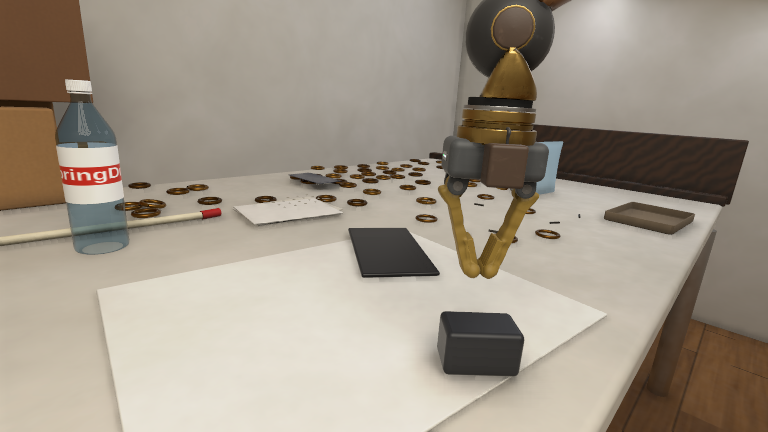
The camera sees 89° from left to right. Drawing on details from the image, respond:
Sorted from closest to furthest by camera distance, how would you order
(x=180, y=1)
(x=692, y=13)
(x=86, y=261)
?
(x=86, y=261), (x=180, y=1), (x=692, y=13)

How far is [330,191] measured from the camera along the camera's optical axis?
1.22 m

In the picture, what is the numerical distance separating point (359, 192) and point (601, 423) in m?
0.95

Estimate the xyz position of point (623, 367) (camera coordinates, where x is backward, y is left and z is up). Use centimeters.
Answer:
(-44.3, -27.0, -17.1)

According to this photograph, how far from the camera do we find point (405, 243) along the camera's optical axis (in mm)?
764

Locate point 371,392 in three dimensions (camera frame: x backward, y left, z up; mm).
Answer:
(-376, 12, -169)

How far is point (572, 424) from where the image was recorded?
0.36 m

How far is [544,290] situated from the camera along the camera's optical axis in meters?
0.61

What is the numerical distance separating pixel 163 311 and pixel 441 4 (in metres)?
2.57

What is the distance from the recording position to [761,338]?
1.91m

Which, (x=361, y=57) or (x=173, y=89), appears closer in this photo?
(x=173, y=89)

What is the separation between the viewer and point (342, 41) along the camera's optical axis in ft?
6.63

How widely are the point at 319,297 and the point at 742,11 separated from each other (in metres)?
2.34

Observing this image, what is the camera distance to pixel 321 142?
2069 mm

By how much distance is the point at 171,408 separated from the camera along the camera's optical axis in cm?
34.3

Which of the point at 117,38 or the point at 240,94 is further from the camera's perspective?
the point at 240,94

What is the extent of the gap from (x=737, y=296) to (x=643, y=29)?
4.683 ft

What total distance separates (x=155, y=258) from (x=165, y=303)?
0.596 feet

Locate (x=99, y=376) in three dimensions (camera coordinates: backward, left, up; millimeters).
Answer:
(-382, 277, -156)

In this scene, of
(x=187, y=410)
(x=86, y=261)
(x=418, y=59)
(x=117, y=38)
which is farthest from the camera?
(x=418, y=59)

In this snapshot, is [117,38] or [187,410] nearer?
[187,410]

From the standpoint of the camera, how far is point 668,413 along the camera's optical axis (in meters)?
1.41

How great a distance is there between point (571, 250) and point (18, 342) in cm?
87.8
